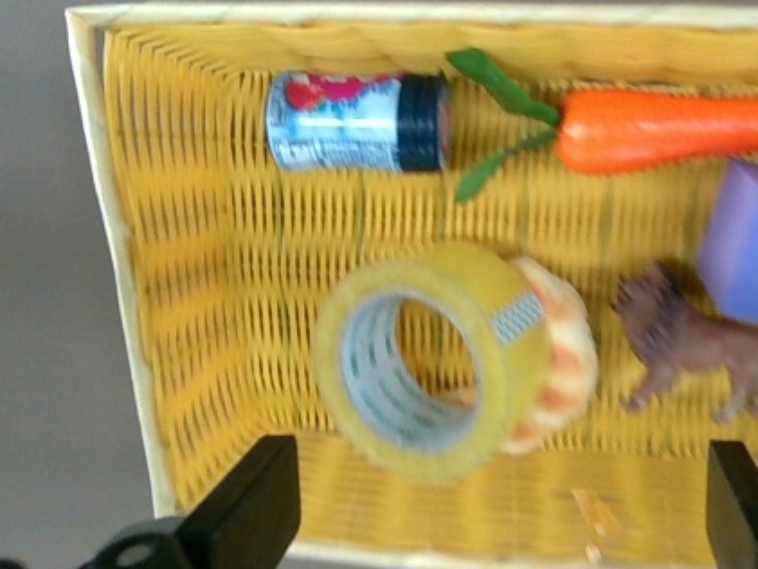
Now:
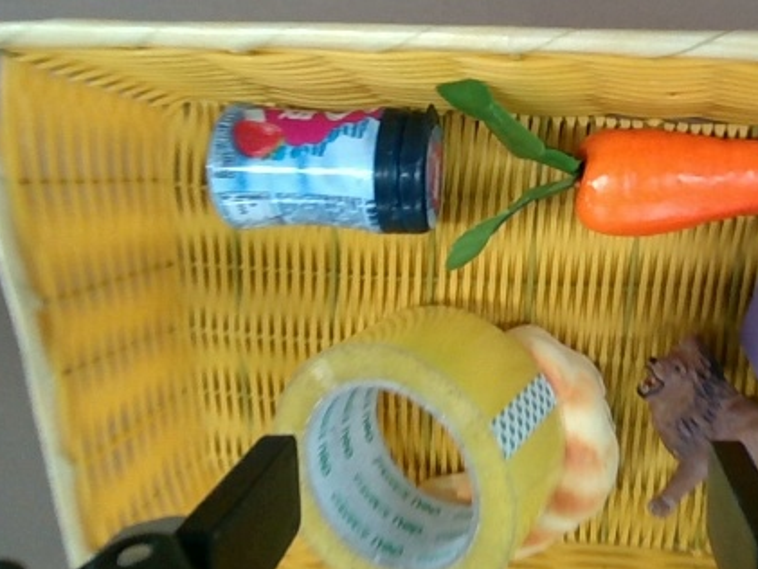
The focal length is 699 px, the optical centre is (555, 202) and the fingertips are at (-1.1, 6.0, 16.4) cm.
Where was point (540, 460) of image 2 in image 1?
[530, 357]
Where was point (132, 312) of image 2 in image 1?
[195, 247]
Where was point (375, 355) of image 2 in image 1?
[397, 268]
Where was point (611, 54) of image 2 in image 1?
[580, 24]
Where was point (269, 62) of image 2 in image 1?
[314, 34]
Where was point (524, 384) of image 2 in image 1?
[518, 295]
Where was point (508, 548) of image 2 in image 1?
[505, 424]
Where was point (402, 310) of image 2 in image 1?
[417, 243]
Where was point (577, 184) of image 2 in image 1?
[558, 133]
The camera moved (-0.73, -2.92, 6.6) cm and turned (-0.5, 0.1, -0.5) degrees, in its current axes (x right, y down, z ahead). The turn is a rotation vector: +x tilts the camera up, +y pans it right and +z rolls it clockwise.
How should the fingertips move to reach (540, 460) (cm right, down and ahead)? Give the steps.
Match in image 1: (530, 357)
Lens distortion: small
With the camera's turn undone = (530, 357) rotated by (0.5, -0.1, 0.5) degrees = (528, 350)
Parallax in y = 350 - 460 = -110 px
Pixels from centre = 350 - 202 = 148 px
Depth = (focal length * move down - pixels from centre * move ahead) / parallax = (699 * (-2.92) - 148 * 6.6) / (-110) = (-2041.08 - 976.8) / (-110) = -3017.88 / (-110) = 27.4 cm
Right of the camera = (x - centre x) * depth / focal length = (540 - 555) * 27.4 / 699 = -0.6 cm
Down from the camera = (y - centre y) * depth / focal length = (460 - 202) * 27.4 / 699 = 10.1 cm
From the fingertips = (right, down, depth) - fingertips = (-0.6, 10.1, 27.4) - (-1.1, 6.0, 16.4) = (0.5, 4.1, 11.0) cm
If I closed now, would that point be between the fingertips? no
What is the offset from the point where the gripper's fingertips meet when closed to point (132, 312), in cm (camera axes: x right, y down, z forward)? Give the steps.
Match in image 1: (195, 247)
Lens distortion: small
With the camera's turn undone = (195, 247) rotated by (0.5, -0.1, 0.5) degrees = (193, 238)
Parallax in y = 238 - 312 = -74 px
Pixels from centre = 238 - 202 = 36 px
Depth = (focal length * move down - pixels from centre * move ahead) / parallax = (699 * (-2.92) - 36 * 6.6) / (-74) = (-2041.08 - 237.6) / (-74) = -2278.68 / (-74) = 30.8 cm
Right of the camera ~ -18.9 cm
Down from the camera ~ 4.9 cm
From the fingertips = (right, down, depth) - fingertips = (-18.9, 4.9, 30.8) - (-1.1, 6.0, 16.4) = (-17.8, -1.1, 14.4) cm
If I closed now, would that point be between the fingertips? no
